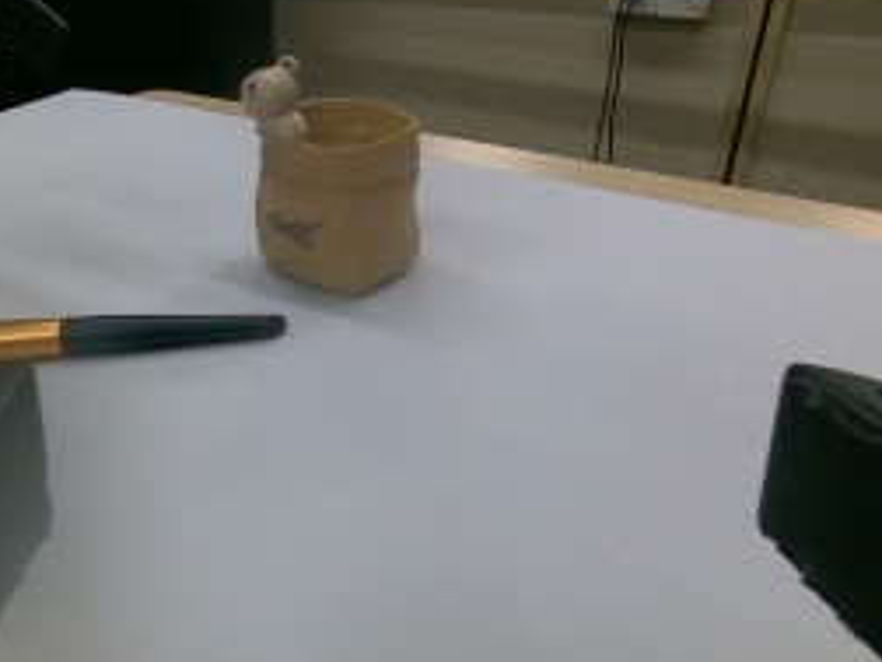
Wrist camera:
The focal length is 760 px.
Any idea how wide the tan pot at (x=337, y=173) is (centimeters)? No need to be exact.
About 7 cm.
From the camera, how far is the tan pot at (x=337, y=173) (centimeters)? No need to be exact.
Depth: 34 cm.
